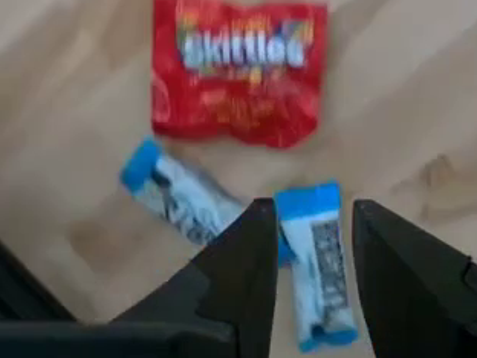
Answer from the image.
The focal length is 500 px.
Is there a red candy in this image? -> Yep
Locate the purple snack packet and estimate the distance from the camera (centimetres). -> No purple snack packet in view, so I can't say.
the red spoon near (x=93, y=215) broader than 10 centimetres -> I don't see any red spoon in this image.
